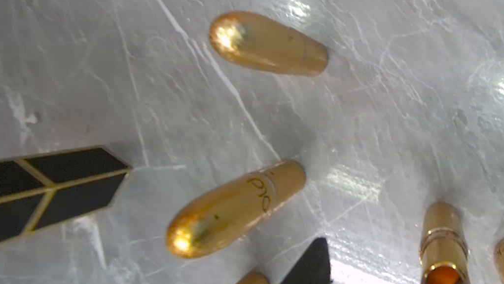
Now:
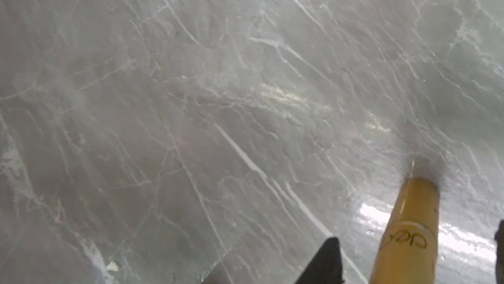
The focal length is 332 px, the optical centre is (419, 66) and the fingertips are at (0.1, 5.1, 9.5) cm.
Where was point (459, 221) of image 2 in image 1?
[343, 79]
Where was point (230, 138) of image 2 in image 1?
[163, 4]
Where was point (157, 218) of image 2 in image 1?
[84, 73]
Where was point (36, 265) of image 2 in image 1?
out of view
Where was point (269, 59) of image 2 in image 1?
out of view
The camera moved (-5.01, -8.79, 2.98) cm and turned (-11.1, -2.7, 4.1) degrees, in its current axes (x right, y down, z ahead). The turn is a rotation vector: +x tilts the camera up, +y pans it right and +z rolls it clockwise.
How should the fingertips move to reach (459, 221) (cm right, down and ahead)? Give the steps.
Match in image 1: (343, 79)
Lens distortion: small
Corrected for the turn = (343, 79) rotated by (11.1, 2.7, -4.1) degrees = (357, 19)
Shift in y = 19 − 221 = -202 px
Pixels from centre = 19 − 66 = -47 px
Depth = (focal length × move down − pixels from centre × move ahead) ÷ shift = (332 × (-8.79) − (-47) × 2.98) ÷ (-202) = (-2918.28 − (-140.06)) ÷ (-202) = -2778.22 ÷ (-202) = 13.8 cm
Right of the camera ≈ 1.7 cm
Down from the camera ≈ 6.0 cm
Offset = (right, down, depth) − fingertips = (1.7, 6.0, 13.8) − (0.1, 5.1, 9.5) = (1.6, 0.9, 4.3) cm
Between the fingers? no
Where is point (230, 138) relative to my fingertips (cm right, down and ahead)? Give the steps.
Match in image 1: (163, 4)
Lens distortion: small
Corrected for the turn = (163, 4) rotated by (11.1, 2.7, -4.1) degrees = (169, -44)
Shift in y = -44 − 138 = -182 px
Pixels from centre = -44 − 66 = -110 px
Depth = (focal length × move down − pixels from centre × move ahead) ÷ shift = (332 × (-8.79) − (-110) × 2.98) ÷ (-182) = (-2918.28 − (-327.8)) ÷ (-182) = -2590.48 ÷ (-182) = 14.2 cm
Right of the camera ≈ -8.1 cm
Down from the camera ≈ 2.9 cm
Offset = (right, down, depth) − fingertips = (-8.1, 2.9, 14.2) − (0.1, 5.1, 9.5) = (-8.2, -2.2, 4.7) cm
Between the fingers? no
